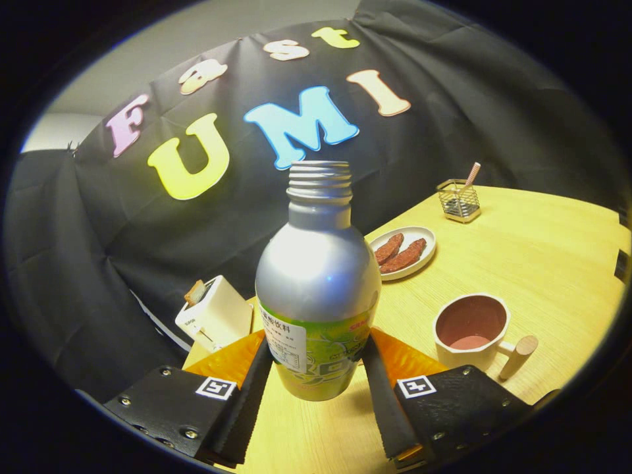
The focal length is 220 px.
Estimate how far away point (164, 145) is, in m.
0.543
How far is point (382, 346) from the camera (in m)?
0.111
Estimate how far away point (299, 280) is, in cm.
8.4
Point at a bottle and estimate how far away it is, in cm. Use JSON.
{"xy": [316, 290], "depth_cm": 8.2}
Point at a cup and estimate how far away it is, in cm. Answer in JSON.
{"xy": [472, 331], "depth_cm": 18.7}
